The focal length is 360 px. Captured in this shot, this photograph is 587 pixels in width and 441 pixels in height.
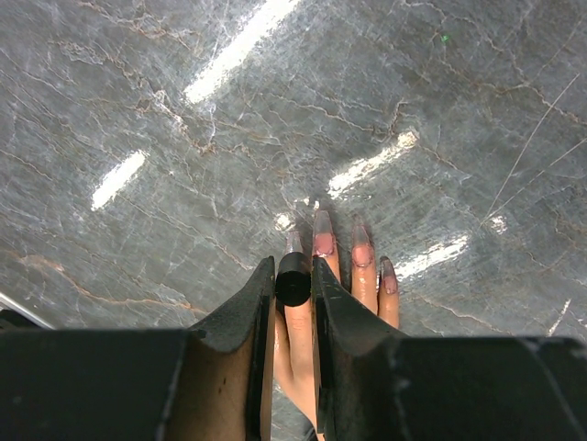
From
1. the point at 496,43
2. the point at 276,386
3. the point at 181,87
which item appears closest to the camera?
the point at 496,43

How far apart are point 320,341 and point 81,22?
0.558ft

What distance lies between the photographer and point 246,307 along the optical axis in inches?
3.71

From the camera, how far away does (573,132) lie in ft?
0.496

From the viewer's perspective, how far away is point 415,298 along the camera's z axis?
219mm

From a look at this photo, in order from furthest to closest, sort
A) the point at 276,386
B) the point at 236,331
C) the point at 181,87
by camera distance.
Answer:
the point at 276,386 > the point at 181,87 > the point at 236,331

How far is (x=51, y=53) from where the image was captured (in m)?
0.168

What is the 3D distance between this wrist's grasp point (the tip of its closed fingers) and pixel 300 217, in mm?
54

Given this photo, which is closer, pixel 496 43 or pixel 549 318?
pixel 496 43

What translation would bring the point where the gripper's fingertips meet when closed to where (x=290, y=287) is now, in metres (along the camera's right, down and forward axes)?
(-0.002, 0.008, -0.003)

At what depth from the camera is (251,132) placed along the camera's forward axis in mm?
175

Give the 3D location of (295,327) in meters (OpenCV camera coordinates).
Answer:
(-0.002, 0.062, 0.213)

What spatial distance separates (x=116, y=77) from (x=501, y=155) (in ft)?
0.600

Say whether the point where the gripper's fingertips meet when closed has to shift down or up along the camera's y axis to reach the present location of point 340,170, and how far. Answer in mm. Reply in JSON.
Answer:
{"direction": "up", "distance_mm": 44}

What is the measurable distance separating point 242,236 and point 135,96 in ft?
0.304

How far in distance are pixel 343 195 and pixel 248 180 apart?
5.1cm

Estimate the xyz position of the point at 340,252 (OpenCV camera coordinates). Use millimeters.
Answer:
(24, 17, 208)

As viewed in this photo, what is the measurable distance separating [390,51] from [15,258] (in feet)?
0.940

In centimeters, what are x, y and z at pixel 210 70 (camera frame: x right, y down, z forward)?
(-4.0, -6.8, 16.1)

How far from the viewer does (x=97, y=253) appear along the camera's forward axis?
0.795 ft

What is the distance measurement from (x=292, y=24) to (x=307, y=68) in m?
0.018

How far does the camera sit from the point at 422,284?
21.2cm

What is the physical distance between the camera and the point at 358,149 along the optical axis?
0.171 meters

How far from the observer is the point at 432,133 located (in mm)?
161

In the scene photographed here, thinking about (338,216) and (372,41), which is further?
(338,216)

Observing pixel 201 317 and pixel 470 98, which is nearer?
pixel 470 98

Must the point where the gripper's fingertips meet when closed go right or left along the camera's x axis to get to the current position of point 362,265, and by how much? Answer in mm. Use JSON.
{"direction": "right", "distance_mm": 36}
